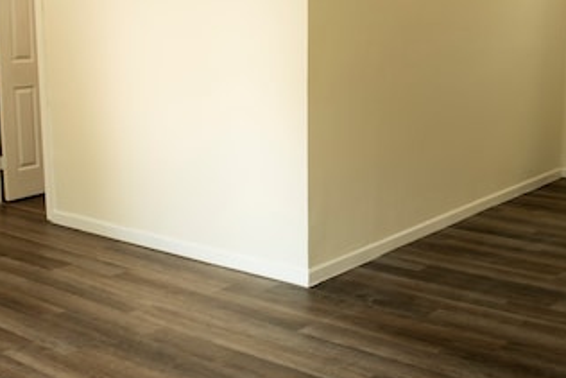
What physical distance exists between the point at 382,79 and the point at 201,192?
1217 mm

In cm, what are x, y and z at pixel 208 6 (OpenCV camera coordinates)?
(-40, -99, 412)

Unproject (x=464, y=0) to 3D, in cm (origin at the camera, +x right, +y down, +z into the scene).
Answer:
(123, -127, 504)

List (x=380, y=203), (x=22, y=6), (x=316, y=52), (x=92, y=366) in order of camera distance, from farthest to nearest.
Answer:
(x=22, y=6) → (x=380, y=203) → (x=316, y=52) → (x=92, y=366)

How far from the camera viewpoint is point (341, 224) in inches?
165

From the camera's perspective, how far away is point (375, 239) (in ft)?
14.7

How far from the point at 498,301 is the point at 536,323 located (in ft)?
0.96

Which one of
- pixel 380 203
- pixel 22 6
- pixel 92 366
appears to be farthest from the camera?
pixel 22 6

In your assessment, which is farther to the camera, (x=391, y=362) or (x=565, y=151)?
(x=565, y=151)

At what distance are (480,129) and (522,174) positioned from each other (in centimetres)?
94

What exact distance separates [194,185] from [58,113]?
131 centimetres

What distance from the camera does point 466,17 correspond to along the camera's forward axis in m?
5.09

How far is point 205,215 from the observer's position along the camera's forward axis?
4.41 metres

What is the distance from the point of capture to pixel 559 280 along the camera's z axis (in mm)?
4151

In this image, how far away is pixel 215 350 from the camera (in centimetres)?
330

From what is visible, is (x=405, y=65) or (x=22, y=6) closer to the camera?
(x=405, y=65)

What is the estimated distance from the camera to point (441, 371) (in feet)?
10.1

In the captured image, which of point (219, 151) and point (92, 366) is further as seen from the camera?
point (219, 151)

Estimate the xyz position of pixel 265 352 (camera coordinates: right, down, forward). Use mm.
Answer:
(-68, 685, 3278)

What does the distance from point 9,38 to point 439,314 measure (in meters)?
3.94

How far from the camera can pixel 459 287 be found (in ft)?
13.2

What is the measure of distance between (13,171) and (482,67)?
143 inches

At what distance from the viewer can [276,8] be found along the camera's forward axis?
151 inches
